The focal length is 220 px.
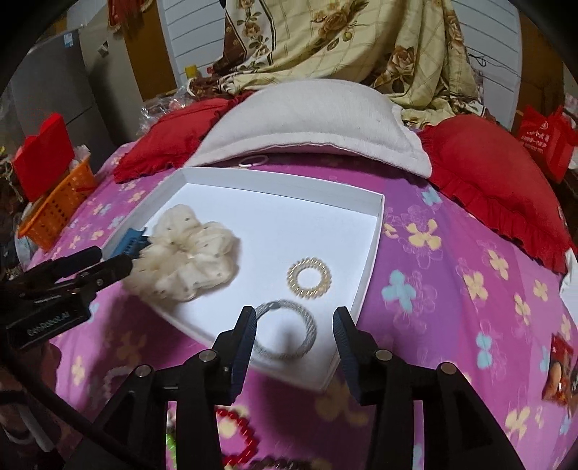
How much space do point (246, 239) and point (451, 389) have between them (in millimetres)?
241

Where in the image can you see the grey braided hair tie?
[287, 332]

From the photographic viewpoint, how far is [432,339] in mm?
159

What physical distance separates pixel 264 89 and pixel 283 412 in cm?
53.3

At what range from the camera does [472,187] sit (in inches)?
9.74

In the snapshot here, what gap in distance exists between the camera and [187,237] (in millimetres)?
226

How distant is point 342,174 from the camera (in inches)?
12.58

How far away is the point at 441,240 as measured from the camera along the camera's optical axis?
8.72 inches

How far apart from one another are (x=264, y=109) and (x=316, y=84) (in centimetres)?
11.8

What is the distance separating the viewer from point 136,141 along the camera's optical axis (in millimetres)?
637

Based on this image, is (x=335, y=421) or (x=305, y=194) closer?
(x=335, y=421)

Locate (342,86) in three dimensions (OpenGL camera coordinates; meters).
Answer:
(0.096, 0.319, -0.324)

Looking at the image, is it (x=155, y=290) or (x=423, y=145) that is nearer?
(x=155, y=290)

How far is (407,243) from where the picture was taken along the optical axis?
0.743 feet

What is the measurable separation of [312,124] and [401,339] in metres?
0.306

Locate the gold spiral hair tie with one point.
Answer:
[308, 276]

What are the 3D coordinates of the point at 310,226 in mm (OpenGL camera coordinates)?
(23, 34, -258)

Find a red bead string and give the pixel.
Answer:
(240, 430)

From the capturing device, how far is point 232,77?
2.055ft

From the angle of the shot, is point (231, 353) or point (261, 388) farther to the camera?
point (261, 388)
